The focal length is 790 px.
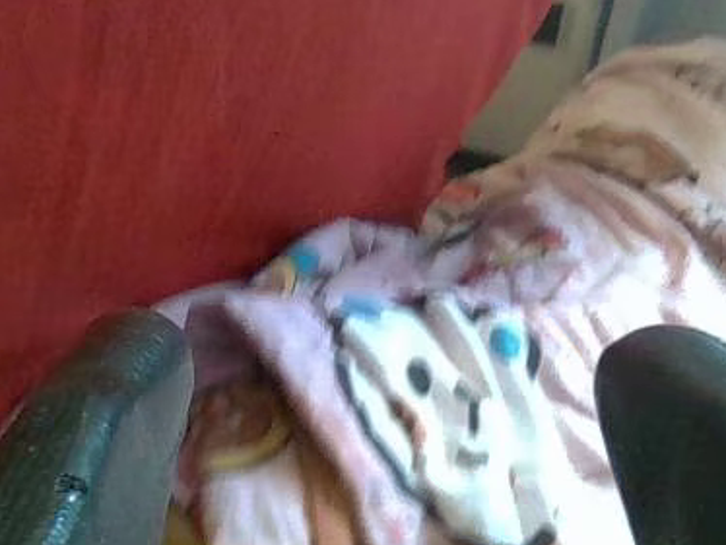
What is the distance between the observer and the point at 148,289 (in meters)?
0.48

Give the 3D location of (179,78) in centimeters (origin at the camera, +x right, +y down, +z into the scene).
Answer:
(-8.3, -8.7, 35.3)

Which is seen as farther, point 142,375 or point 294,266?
point 294,266

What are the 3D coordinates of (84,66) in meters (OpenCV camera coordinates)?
(-0.107, -0.079, 0.299)

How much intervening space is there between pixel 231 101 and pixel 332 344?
14.1 centimetres

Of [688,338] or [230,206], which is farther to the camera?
[230,206]

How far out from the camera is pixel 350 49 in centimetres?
46.8

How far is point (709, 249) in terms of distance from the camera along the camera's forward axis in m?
0.77

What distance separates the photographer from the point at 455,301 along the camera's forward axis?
52.3 centimetres

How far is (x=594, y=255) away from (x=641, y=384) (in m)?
0.68

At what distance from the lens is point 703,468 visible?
0.255ft

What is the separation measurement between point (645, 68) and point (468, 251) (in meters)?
0.60

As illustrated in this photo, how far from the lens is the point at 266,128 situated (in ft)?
1.48

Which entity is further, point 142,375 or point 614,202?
point 614,202

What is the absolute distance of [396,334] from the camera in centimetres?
46.7

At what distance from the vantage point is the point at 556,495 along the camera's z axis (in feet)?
1.50

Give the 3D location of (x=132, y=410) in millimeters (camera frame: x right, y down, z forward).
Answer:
(-23, 14, 77)

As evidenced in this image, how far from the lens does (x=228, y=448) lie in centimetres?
39.3

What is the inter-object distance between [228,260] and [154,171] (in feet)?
0.56

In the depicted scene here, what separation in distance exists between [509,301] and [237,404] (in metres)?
0.33

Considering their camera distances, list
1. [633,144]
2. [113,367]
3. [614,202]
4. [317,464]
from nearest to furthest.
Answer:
[113,367], [317,464], [614,202], [633,144]

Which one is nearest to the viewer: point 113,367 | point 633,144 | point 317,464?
point 113,367

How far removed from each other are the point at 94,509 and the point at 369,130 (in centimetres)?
53.1
